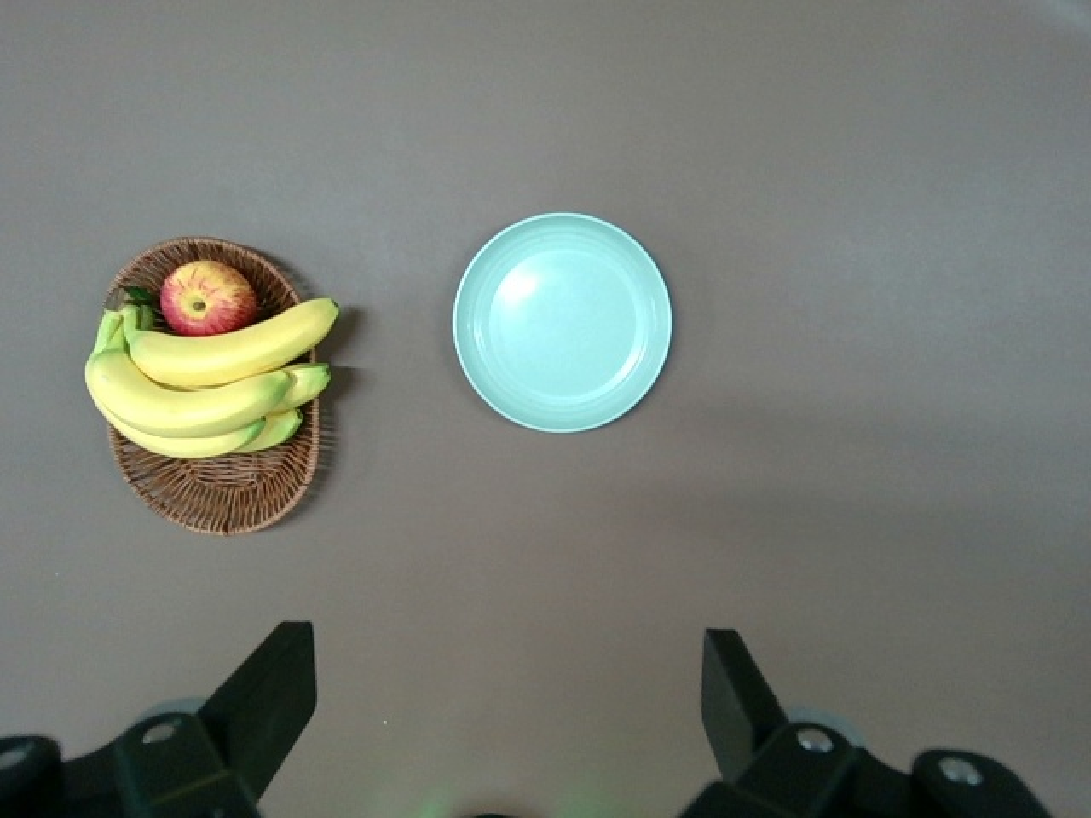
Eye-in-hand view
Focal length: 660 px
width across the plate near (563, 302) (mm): 198
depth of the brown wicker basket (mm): 652
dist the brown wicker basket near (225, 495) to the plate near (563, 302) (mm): 383
